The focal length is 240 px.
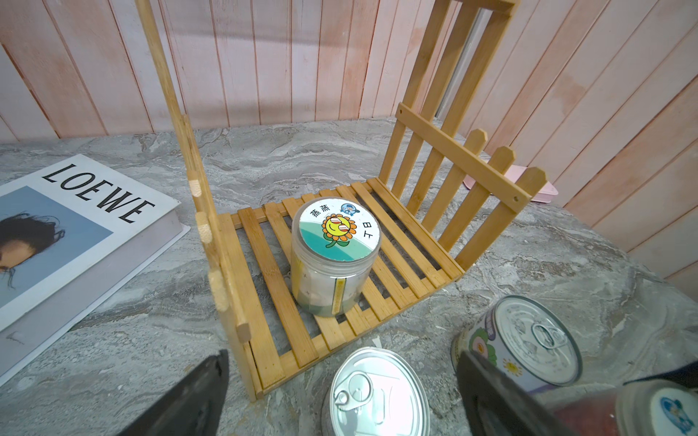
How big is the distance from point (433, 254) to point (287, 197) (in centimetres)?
23.3

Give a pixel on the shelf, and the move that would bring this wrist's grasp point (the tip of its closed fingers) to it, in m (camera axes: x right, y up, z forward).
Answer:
[459,168], offset (0.140, 0.112, 0.198)

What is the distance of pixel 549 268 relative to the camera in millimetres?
390

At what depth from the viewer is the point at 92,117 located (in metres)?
0.425

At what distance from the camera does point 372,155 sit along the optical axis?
1.709ft

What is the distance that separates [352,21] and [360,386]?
24.45 inches

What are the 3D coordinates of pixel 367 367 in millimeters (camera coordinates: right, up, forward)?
(19, -106, 192)

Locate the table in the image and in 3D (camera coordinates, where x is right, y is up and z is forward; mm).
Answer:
(547,263), at (332, -63, 396)

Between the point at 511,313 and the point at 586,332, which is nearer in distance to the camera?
the point at 511,313

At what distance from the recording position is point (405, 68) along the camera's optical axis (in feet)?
2.146

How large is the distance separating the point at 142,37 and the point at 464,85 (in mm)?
496

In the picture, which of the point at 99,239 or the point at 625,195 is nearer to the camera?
the point at 99,239

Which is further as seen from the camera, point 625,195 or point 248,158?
point 625,195

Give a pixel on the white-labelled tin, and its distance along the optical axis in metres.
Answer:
(377, 393), 0.182 metres

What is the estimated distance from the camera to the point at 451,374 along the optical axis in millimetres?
257

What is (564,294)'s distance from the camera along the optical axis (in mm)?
360

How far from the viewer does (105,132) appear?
0.446m

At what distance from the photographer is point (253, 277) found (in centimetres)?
28.9

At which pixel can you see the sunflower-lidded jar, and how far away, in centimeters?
(334, 256), 19.6 centimeters

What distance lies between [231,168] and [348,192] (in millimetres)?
205

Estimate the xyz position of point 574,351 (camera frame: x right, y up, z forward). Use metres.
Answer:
(0.198, -0.103, 0.208)
